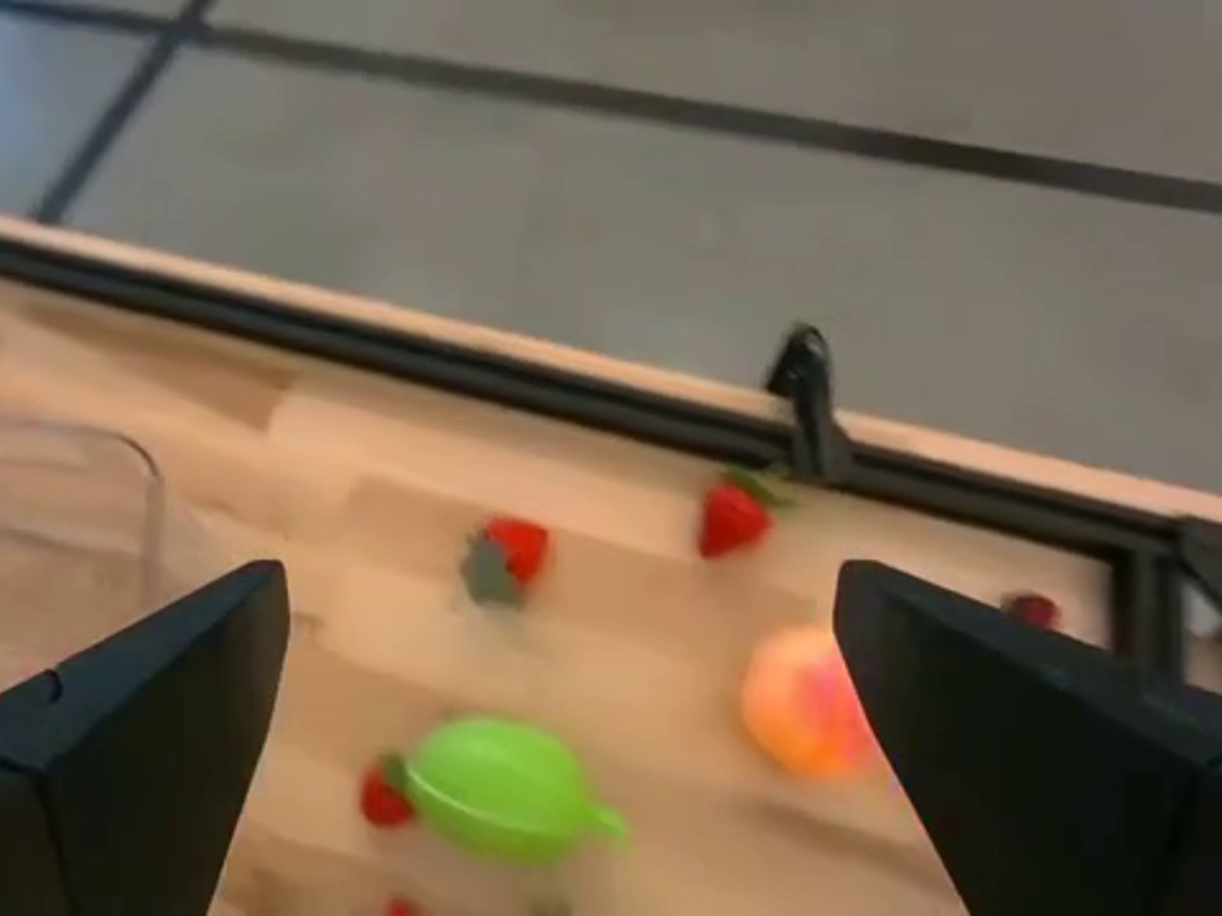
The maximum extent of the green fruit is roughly 82 mm.
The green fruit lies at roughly 303 mm from the camera.
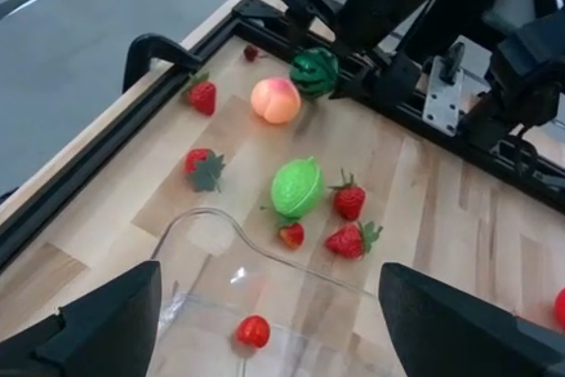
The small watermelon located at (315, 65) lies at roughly 476 mm from the camera.
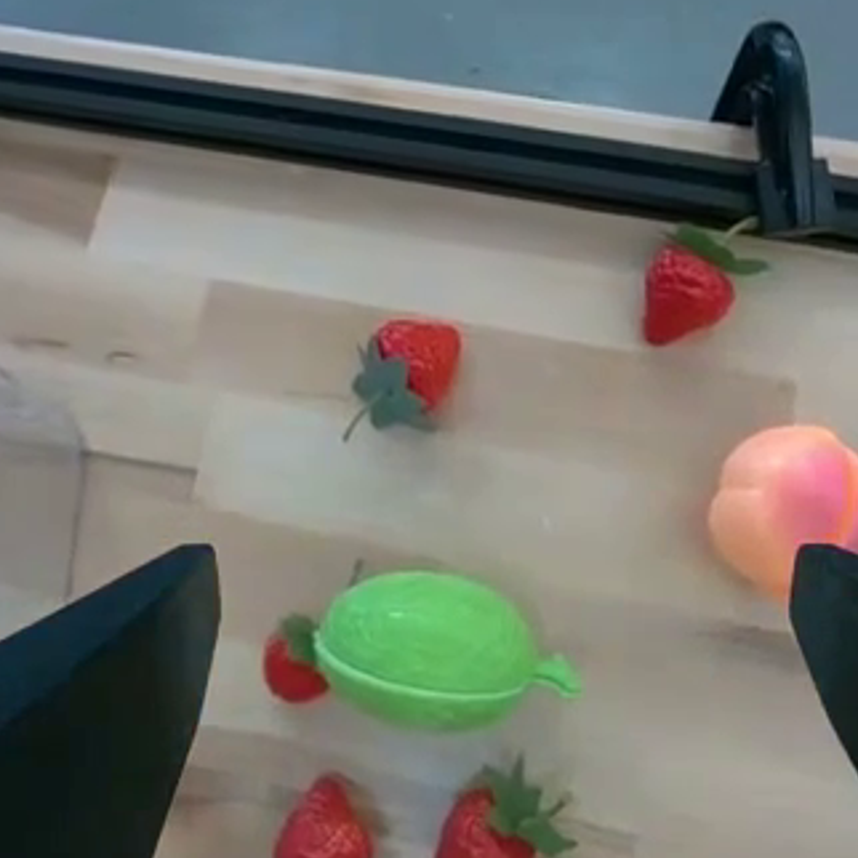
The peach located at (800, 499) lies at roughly 261 mm from the camera.
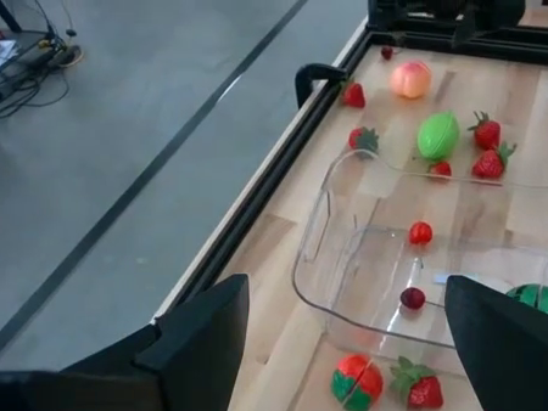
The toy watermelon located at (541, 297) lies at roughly 327 mm from the camera.
